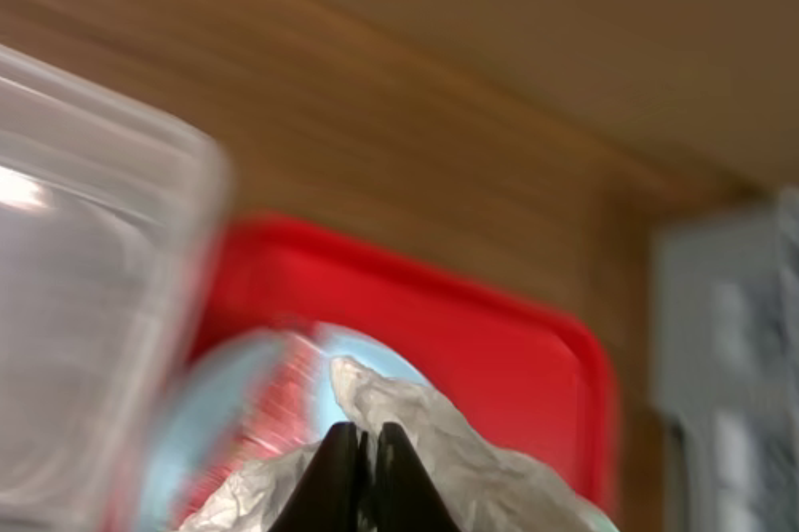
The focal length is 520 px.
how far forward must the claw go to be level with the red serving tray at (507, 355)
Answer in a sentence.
For the fingertips to be even with the red serving tray at (507, 355), the arm must advance 228 mm.
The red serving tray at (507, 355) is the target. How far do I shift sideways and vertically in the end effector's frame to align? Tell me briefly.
Move 95 mm to the right and 143 mm down.
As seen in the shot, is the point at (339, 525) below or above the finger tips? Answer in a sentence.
The point at (339, 525) appears below the finger tips in the shot.
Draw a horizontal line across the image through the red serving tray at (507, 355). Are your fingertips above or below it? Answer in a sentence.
In the image, the fingertips are below the red serving tray at (507, 355).
